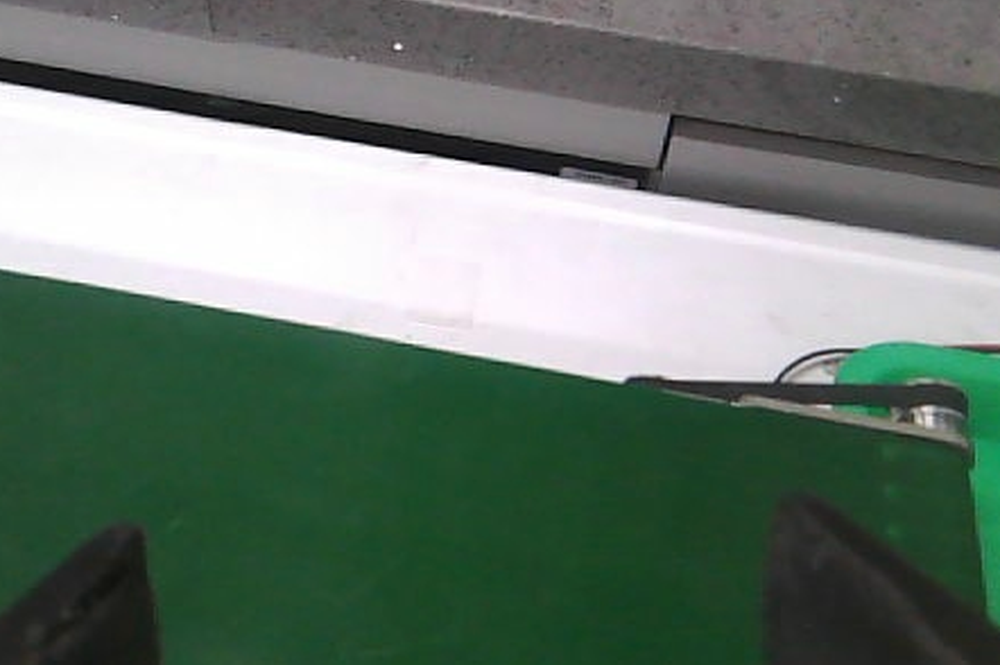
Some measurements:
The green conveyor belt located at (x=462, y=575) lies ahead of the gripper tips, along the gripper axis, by one hundred eighty-seven millimetres.
